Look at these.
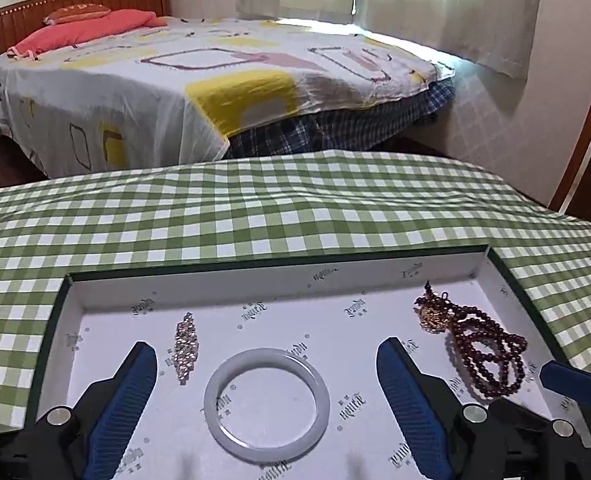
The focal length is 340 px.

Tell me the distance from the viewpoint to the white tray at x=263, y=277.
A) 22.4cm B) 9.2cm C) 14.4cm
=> A) 22.4cm
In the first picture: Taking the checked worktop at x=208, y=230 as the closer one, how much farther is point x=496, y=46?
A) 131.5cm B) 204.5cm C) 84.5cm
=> C) 84.5cm
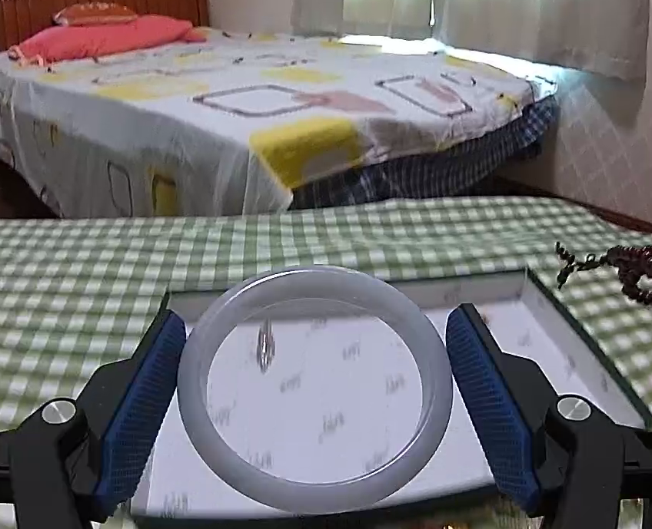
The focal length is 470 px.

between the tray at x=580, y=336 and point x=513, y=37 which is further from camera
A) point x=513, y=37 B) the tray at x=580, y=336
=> A) point x=513, y=37
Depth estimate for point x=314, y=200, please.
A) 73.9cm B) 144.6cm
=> A) 73.9cm
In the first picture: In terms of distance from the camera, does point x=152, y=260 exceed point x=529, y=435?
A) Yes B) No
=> A) Yes
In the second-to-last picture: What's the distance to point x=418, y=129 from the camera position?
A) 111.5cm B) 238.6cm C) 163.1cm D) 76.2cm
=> C) 163.1cm
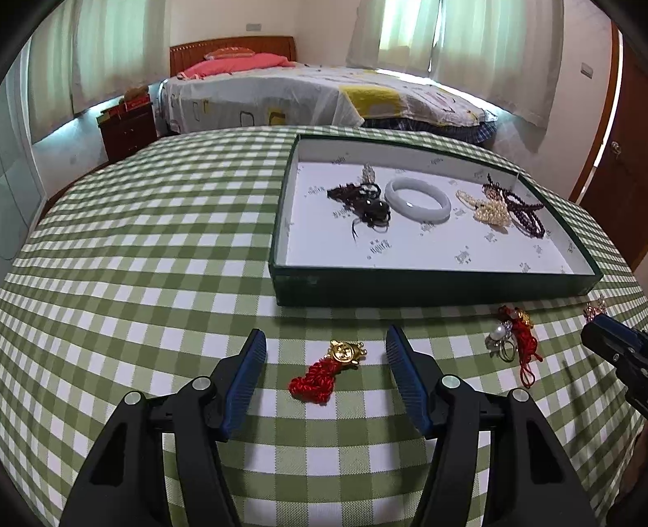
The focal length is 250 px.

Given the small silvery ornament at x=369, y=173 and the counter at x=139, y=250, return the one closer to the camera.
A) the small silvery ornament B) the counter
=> B) the counter
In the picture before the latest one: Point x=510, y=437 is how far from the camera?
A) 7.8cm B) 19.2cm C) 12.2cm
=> A) 7.8cm
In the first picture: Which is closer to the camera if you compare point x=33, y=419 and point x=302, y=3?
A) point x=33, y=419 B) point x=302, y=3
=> A) point x=33, y=419
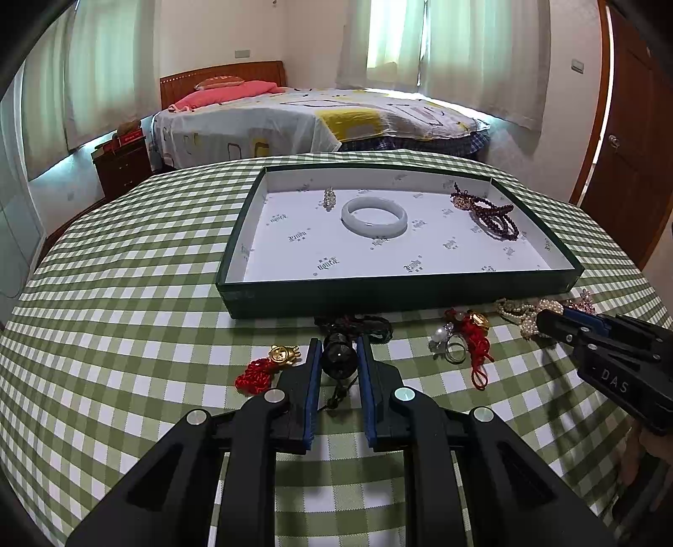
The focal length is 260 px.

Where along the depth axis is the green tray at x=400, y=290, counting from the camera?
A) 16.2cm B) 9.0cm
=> A) 16.2cm
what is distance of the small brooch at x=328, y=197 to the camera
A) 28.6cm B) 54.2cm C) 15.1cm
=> A) 28.6cm
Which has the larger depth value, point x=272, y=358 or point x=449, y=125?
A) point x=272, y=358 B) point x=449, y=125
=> B) point x=449, y=125
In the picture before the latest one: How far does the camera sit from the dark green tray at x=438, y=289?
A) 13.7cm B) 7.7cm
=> A) 13.7cm
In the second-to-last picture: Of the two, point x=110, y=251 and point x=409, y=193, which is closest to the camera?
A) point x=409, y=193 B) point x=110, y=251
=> B) point x=110, y=251
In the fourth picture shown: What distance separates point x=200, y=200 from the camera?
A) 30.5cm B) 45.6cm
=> A) 30.5cm
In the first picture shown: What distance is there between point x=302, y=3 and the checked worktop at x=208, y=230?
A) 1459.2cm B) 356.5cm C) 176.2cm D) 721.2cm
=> C) 176.2cm
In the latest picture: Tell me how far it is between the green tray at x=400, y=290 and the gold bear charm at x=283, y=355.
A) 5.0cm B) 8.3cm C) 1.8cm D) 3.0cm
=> B) 8.3cm
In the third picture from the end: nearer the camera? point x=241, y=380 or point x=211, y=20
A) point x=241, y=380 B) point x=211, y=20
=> A) point x=241, y=380
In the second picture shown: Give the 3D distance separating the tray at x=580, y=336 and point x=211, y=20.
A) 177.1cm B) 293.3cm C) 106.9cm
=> B) 293.3cm
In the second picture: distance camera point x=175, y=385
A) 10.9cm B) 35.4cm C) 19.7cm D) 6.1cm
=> A) 10.9cm
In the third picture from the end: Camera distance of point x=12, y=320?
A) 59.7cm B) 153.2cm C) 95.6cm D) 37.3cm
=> D) 37.3cm
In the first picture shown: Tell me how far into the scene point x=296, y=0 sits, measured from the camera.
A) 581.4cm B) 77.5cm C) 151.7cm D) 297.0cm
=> C) 151.7cm
